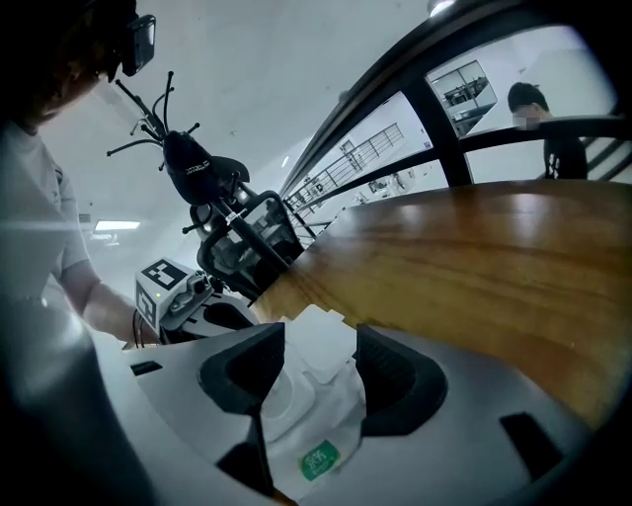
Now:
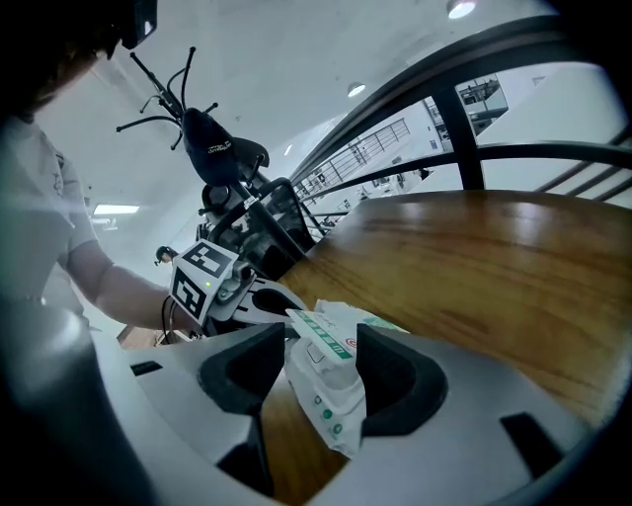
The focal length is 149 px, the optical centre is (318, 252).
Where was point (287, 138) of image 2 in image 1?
[283, 151]
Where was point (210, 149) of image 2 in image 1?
[189, 170]
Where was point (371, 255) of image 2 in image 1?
[345, 267]
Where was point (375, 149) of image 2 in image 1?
[370, 155]
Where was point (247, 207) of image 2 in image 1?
[228, 222]
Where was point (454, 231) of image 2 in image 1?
[434, 235]
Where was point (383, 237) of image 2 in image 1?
[359, 247]
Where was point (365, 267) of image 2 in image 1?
[337, 281]
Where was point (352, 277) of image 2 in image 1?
[323, 292]
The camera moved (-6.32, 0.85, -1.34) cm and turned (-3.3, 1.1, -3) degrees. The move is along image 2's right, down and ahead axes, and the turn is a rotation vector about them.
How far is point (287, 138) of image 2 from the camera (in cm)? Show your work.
Match in image 1: (283, 151)
Lens distortion: too large to triangulate
Depth ≈ 356.5 cm
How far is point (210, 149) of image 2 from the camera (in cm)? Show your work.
Match in image 1: (189, 170)
Lens distortion: too large to triangulate
Depth ≈ 29.3 cm
